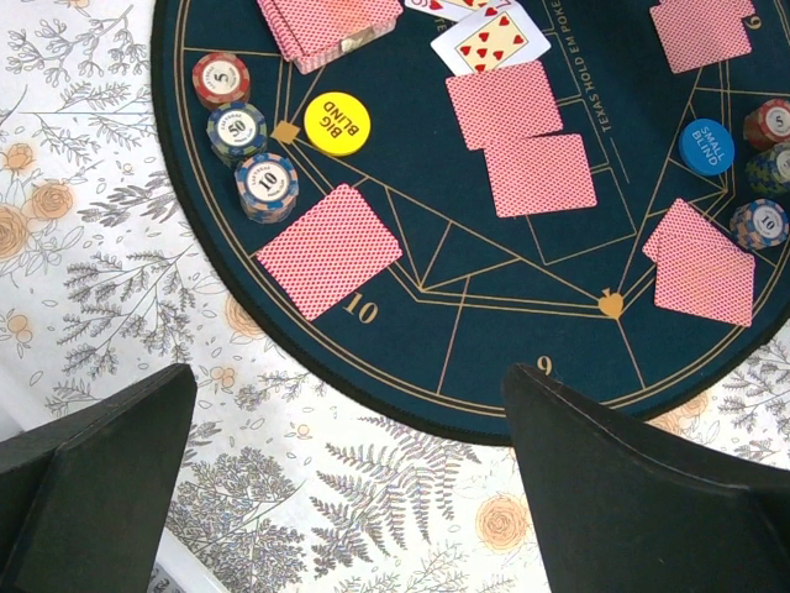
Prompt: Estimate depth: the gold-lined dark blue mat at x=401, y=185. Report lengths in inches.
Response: 16 in or so.

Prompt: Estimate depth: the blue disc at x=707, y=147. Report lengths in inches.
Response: 18 in or so.

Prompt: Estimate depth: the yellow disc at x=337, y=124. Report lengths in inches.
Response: 16 in or so.

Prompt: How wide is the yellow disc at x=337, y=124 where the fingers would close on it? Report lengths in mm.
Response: 50 mm, roughly.

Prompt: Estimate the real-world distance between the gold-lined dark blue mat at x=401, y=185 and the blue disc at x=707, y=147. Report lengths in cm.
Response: 27 cm

